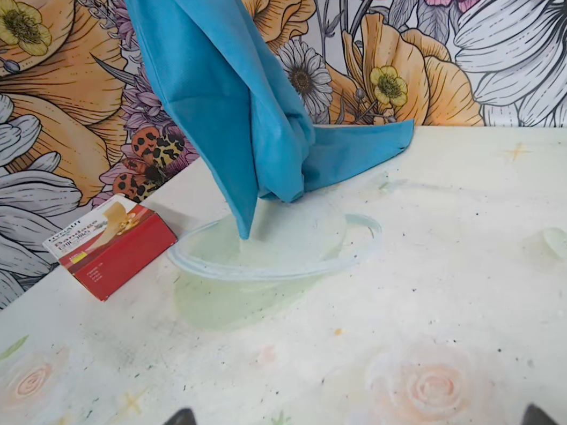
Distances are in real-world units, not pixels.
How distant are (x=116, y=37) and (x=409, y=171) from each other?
19.94 inches

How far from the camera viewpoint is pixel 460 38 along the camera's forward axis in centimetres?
40.7

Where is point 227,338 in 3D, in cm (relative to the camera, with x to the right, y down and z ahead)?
(-4.5, 10.4, 33.1)

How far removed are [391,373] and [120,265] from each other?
13.43 inches

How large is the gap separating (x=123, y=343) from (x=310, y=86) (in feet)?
1.460

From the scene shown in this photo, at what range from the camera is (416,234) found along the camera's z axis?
325mm

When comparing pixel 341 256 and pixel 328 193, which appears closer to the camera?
pixel 341 256

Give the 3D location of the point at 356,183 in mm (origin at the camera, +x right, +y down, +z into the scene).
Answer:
(92, -32, 429)

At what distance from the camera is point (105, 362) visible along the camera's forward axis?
14.85 inches

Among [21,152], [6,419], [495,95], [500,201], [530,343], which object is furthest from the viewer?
[21,152]

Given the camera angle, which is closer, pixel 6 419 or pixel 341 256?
pixel 341 256

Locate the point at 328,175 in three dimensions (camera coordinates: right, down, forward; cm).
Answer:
(6.1, -4.3, 46.2)

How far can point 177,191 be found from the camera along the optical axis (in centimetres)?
61.5

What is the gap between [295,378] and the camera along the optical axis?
0.271m

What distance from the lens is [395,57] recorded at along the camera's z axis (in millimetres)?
481

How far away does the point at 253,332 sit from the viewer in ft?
1.063

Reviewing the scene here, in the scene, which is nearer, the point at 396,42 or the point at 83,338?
the point at 83,338

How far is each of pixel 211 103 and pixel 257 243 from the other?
0.493ft

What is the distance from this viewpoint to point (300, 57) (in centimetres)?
59.9

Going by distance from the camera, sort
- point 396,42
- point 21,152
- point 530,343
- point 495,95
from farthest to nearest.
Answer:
point 21,152 > point 396,42 > point 495,95 > point 530,343

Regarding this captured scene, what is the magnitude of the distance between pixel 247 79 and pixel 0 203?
42.9cm

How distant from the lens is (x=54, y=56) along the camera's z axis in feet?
1.930

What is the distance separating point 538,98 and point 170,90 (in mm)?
397
